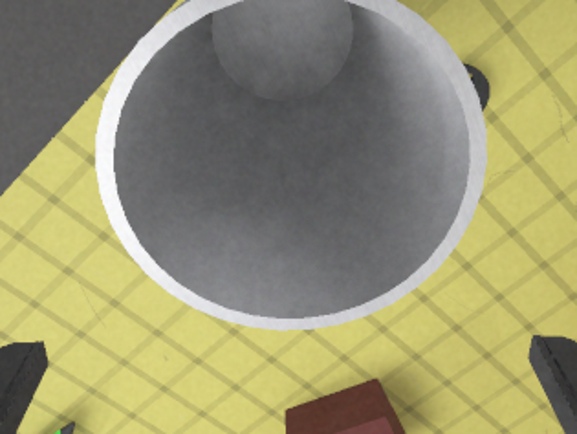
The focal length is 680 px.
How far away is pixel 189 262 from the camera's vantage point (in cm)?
14.0

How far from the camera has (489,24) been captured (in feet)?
0.70

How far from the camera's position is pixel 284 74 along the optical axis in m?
0.22

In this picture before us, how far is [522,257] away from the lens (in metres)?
0.26

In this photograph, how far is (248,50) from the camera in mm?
212

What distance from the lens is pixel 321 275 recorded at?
0.15 meters

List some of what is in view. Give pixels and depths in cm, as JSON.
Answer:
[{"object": "cup", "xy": [290, 145], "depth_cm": 19.6}]

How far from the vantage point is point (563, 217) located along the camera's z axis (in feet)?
0.82
